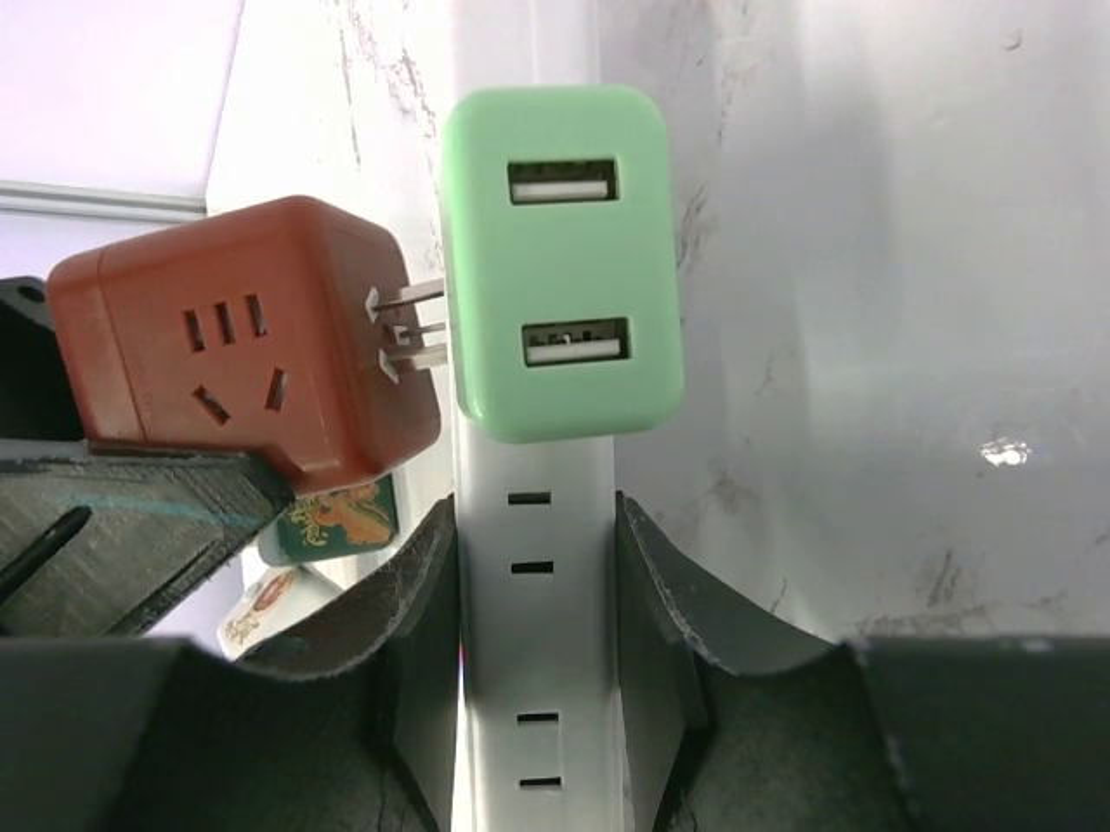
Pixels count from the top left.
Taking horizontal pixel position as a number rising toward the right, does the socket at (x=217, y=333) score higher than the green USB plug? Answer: No.
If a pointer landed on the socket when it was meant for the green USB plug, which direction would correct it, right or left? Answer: Right.
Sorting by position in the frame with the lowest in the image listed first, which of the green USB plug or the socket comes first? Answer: The socket.
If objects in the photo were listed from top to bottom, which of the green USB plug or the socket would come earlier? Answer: The green USB plug.
